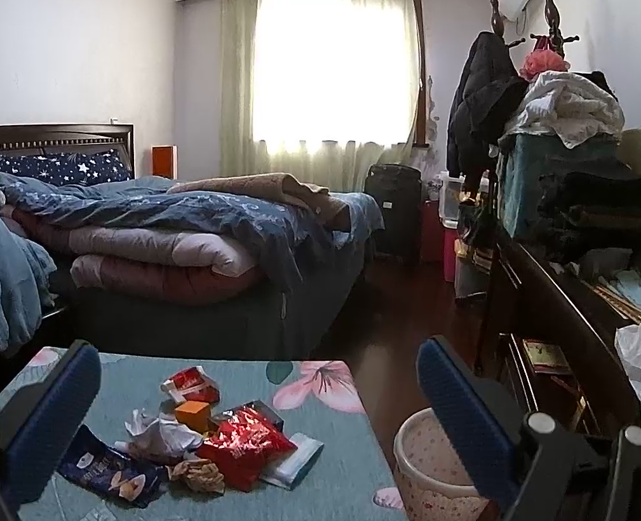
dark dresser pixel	x=579, y=316
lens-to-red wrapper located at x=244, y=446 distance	41.2 cm
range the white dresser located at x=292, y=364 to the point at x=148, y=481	can't see any white dresser
